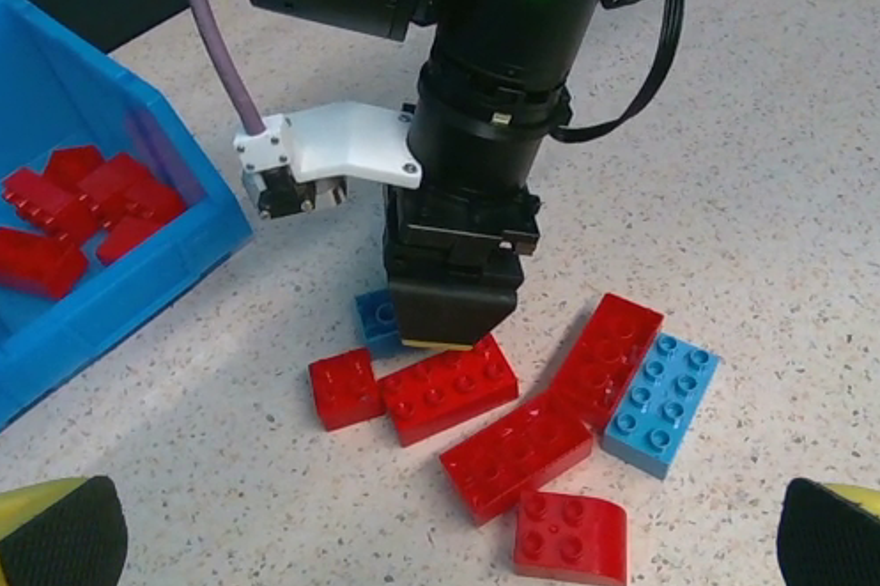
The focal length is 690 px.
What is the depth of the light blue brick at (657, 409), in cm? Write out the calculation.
Physical size ~ 6.6 cm
Opposite edges: (630, 464), (689, 345)
Size in pixels = sqrt((689 - 630)**2 + (464 - 345)**2) = 133 px
Depth = focal length * physical size / size in pixels = 690 * 6.6 / 133 = 34.2 cm
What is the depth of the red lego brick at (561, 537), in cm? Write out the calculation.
Physical size ~ 4.7 cm
Opposite edges: (517, 531), (628, 546)
Size in pixels = sqrt((628 - 517)**2 + (546 - 531)**2) = 112 px
Depth = focal length * physical size / size in pixels = 690 * 4.7 / 112 = 29.0 cm
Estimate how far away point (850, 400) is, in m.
0.33
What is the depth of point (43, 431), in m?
0.37
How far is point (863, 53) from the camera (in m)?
0.49
